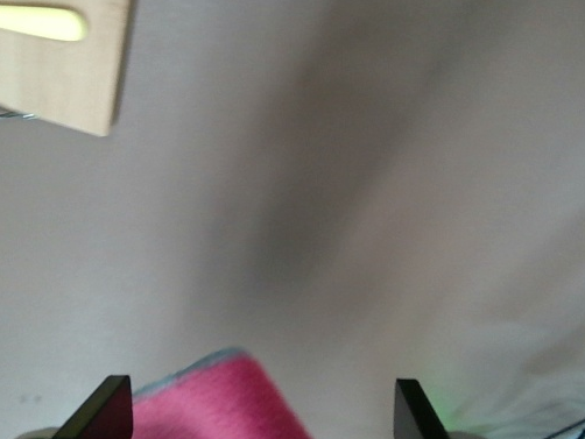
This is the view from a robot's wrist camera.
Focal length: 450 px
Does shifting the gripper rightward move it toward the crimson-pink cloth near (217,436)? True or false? false
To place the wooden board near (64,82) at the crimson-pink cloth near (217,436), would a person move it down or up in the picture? down
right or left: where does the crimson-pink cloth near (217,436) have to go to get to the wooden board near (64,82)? left
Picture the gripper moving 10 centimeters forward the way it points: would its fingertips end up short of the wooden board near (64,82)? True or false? true
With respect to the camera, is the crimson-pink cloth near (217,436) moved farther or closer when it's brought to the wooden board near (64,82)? farther
